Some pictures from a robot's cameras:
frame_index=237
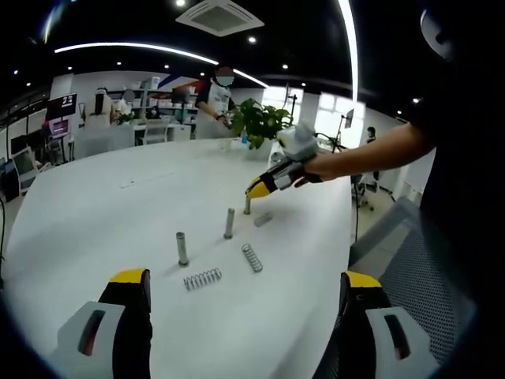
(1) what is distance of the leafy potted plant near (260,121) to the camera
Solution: 2.7 feet.
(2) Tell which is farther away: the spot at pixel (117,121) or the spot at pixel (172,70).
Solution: The spot at pixel (172,70).
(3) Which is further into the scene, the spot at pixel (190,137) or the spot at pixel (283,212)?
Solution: The spot at pixel (190,137).
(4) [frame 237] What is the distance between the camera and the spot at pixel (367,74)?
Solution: 8.1 feet.
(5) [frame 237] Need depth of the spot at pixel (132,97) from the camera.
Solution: 10.3 feet.
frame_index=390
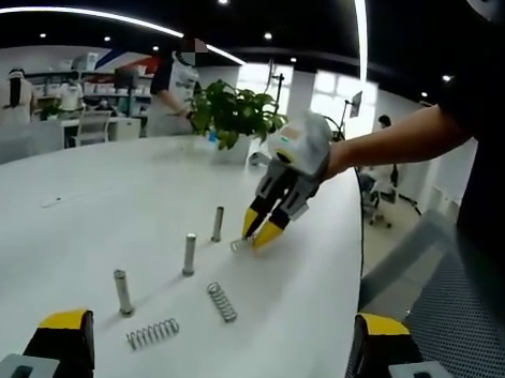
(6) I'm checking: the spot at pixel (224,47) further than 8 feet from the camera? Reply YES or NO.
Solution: YES.
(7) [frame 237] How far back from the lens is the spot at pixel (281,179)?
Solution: 1.1 feet.
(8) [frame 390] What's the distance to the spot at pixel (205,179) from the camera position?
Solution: 2.1 feet.
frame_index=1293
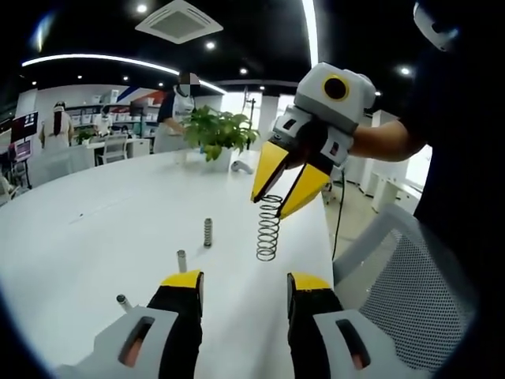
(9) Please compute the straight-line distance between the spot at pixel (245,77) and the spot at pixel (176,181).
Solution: 16.5 feet.
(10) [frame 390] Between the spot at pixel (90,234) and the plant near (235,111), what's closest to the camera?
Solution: The spot at pixel (90,234).
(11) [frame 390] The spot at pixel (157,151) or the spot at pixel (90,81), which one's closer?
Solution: The spot at pixel (157,151).
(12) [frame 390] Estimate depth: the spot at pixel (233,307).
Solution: 0.7 feet.
